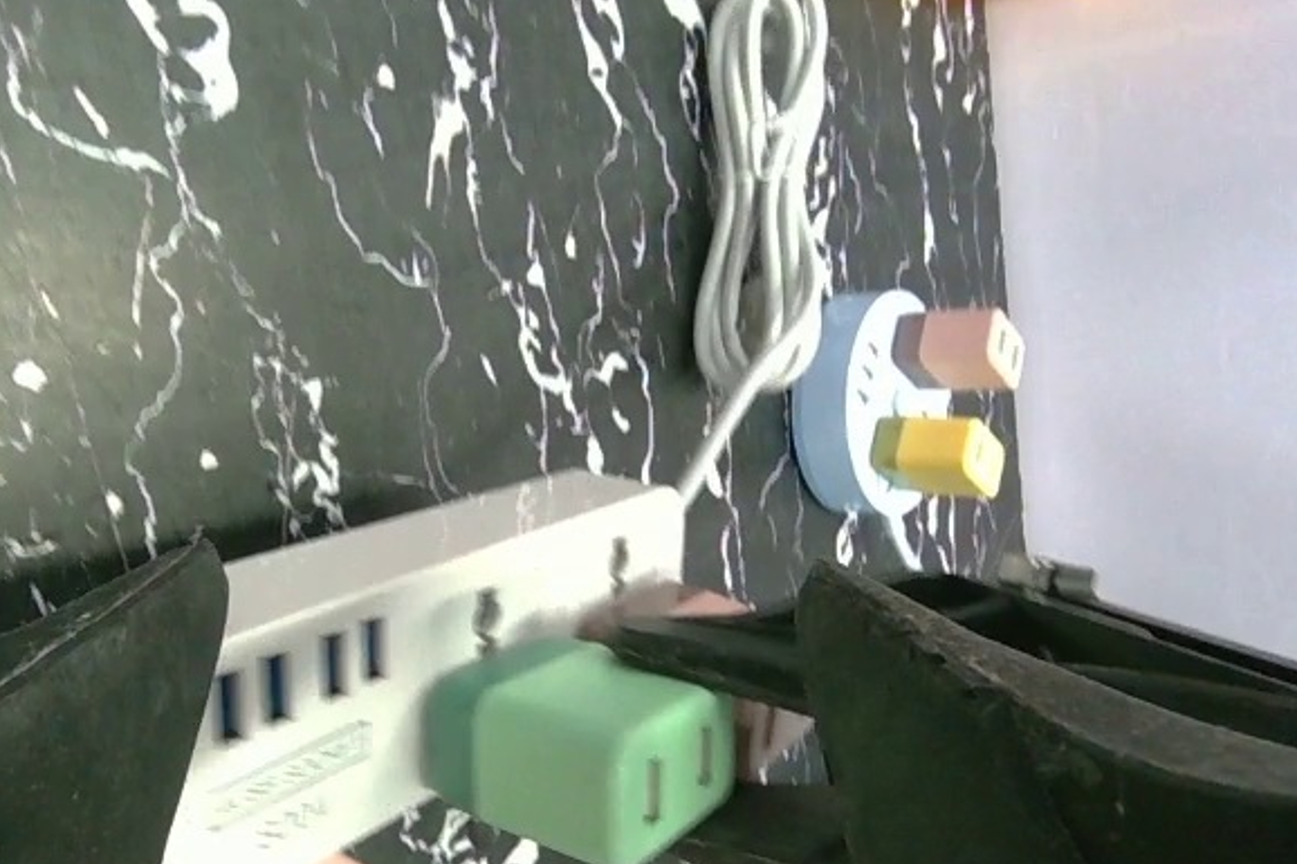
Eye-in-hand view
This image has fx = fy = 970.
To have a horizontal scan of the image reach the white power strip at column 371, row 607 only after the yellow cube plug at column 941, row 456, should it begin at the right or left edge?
Right.
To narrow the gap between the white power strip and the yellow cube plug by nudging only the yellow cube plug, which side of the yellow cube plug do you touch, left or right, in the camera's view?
Right.
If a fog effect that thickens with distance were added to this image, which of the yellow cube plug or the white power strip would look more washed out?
The yellow cube plug.
